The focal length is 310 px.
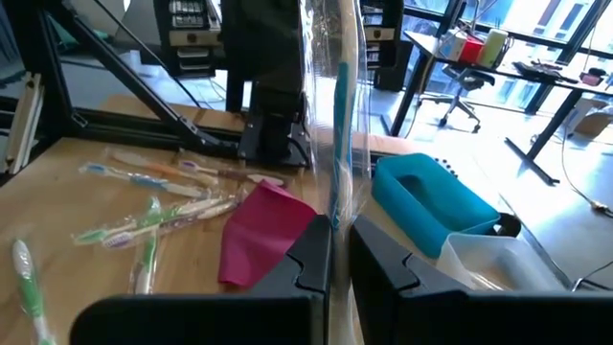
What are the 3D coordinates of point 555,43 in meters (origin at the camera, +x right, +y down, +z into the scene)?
(2.596, -1.378, 3.298)

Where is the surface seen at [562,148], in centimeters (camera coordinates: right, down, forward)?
(262.2, -25.2, 323.0)

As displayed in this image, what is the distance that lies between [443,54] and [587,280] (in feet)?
5.13

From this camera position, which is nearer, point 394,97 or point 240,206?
point 240,206

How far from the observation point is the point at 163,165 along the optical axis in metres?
0.51

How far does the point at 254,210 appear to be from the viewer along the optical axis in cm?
44.0

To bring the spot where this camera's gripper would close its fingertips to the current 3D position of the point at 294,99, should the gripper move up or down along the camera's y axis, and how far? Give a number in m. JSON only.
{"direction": "up", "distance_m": 0.137}

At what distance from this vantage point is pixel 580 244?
195.8 centimetres

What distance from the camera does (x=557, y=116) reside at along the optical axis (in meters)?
2.60

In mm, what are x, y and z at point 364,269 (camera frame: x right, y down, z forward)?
(13, 25, 79)

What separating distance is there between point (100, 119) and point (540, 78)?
8.439 feet

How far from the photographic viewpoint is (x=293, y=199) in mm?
448

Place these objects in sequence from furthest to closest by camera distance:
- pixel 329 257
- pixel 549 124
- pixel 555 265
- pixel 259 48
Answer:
pixel 549 124 > pixel 555 265 > pixel 259 48 > pixel 329 257

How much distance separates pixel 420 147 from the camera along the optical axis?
76.6cm

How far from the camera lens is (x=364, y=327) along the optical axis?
3.18 inches

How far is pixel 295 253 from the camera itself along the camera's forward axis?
0.07 meters

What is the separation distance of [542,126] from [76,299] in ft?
14.25

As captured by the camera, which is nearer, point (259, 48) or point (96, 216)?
point (259, 48)

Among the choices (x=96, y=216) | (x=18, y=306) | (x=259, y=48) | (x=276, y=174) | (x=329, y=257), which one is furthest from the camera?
(x=276, y=174)

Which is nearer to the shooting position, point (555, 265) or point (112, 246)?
point (112, 246)

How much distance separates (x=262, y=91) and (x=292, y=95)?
4.8 centimetres

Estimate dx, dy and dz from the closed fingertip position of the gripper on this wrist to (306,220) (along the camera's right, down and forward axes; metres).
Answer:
(-0.020, 0.050, 0.330)

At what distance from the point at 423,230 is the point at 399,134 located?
7.761 feet

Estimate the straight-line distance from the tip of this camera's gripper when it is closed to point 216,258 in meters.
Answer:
0.32

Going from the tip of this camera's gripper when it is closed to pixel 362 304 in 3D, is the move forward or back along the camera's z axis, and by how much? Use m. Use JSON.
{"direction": "back", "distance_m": 0.027}

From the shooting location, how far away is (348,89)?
10.0cm

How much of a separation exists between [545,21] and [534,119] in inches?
41.70
